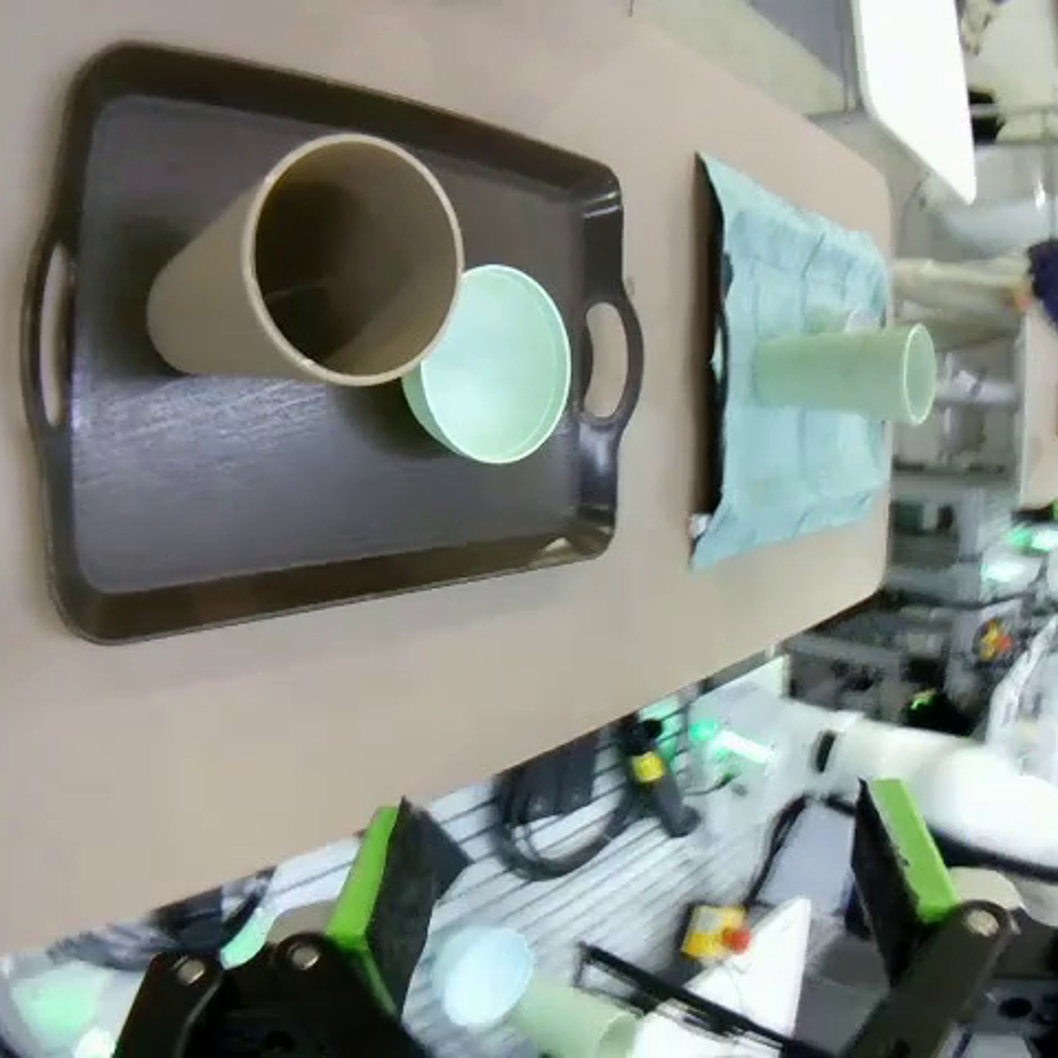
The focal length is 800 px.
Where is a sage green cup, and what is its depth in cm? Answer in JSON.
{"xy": [869, 373], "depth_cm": 65.8}
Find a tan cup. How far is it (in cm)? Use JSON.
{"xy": [322, 276], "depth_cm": 33.8}
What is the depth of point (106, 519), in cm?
33.3
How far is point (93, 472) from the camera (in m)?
0.33
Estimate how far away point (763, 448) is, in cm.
77.0
